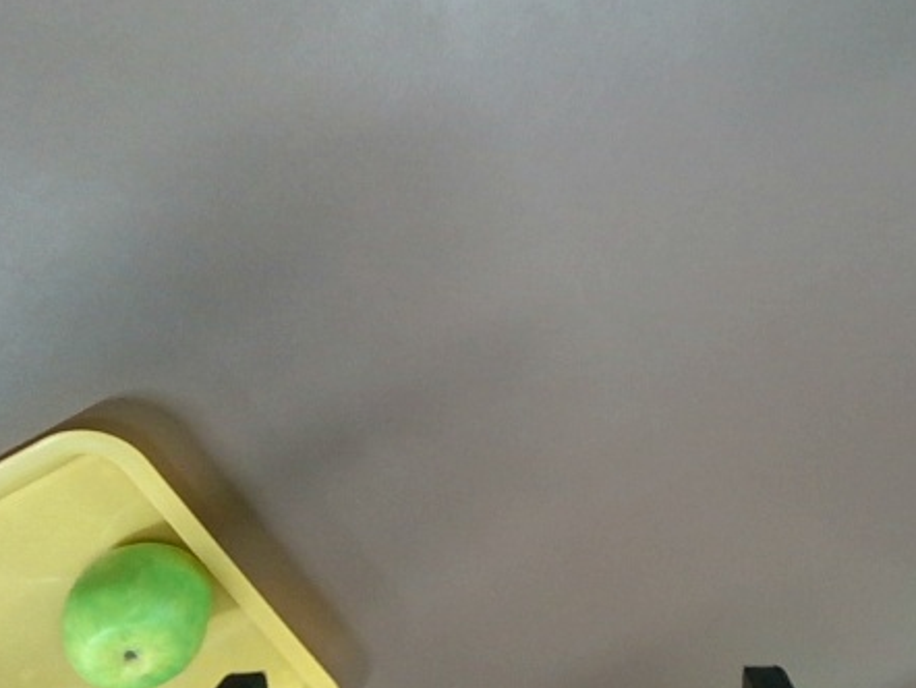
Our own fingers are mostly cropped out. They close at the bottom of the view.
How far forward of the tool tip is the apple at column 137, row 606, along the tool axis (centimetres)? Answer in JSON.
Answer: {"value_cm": 26.7}
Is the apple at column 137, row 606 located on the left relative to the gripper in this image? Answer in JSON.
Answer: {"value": true}
